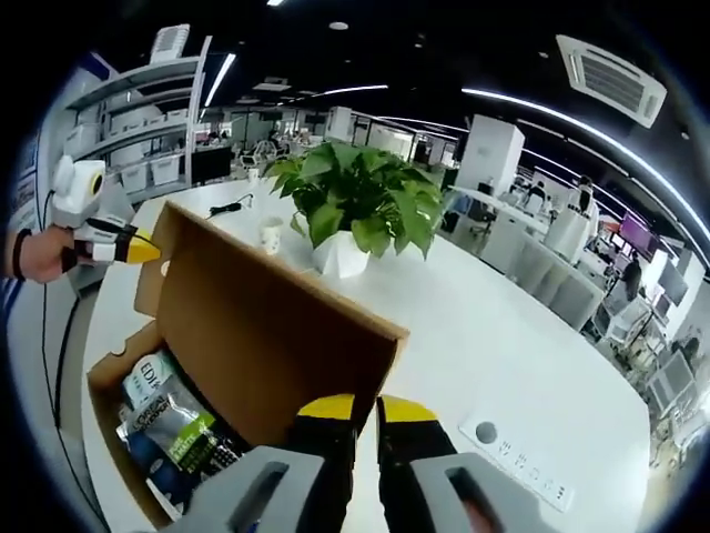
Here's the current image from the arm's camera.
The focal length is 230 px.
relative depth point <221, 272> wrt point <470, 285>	-0.460 metres
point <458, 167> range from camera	4.836 metres
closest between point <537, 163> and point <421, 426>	point <421, 426>
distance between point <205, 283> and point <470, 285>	0.647 metres
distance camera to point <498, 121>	3.706 metres
